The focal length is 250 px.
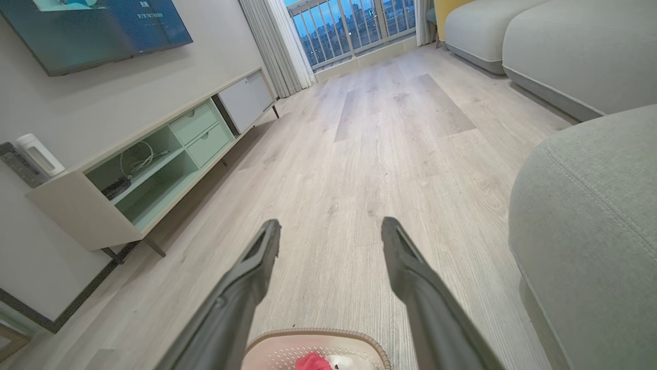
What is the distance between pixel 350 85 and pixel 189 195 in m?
2.080

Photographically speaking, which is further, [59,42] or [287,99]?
[287,99]

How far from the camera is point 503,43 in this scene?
1.359 m

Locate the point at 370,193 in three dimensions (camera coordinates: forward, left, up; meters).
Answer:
(1.069, -0.178, -0.033)

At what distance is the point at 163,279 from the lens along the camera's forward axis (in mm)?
1103

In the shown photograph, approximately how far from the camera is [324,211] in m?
1.077

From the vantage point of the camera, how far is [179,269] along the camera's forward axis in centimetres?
112.7

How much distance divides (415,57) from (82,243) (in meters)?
3.293

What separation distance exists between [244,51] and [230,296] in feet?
11.813

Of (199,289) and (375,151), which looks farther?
(375,151)

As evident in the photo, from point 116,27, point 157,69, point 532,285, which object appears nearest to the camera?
point 532,285

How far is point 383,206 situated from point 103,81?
172.2 cm

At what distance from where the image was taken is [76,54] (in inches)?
49.86

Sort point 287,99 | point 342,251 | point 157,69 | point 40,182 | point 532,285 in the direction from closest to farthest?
point 532,285 < point 342,251 < point 40,182 < point 157,69 < point 287,99

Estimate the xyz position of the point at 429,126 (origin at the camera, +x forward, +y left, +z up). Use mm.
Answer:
(1385, -554, 323)

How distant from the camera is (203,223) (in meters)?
1.406

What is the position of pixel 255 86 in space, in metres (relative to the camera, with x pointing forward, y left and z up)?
(2.426, 0.691, 0.950)

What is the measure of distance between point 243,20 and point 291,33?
626 mm

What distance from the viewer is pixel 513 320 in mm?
521

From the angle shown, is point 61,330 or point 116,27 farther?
point 116,27

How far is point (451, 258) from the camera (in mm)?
689

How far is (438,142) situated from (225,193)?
4.183 feet

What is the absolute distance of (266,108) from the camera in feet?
8.312
